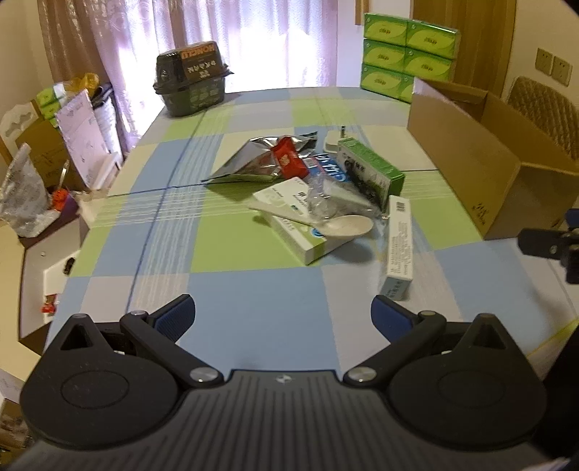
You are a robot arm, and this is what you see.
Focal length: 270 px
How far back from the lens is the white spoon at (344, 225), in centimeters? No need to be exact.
27 cm
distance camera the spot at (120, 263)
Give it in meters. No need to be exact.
0.30 m
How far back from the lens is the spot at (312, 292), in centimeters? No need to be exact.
27 cm
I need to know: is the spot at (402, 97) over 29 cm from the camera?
yes
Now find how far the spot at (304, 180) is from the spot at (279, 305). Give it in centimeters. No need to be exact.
18 cm
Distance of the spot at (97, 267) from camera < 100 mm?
no
